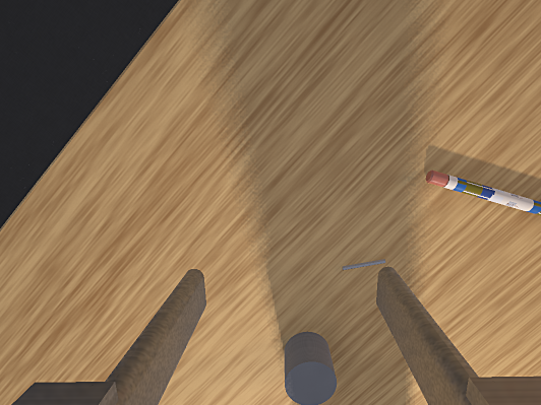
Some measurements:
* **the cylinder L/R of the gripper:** Right
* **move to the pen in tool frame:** 14.2 centimeters to the right, 2.9 centimeters up and 7.2 centimeters forward
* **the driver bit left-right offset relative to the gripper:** 5.1 centimeters to the right
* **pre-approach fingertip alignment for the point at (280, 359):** 0.8 centimeters to the left and 9.8 centimeters down
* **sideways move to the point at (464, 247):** 12.4 centimeters to the right
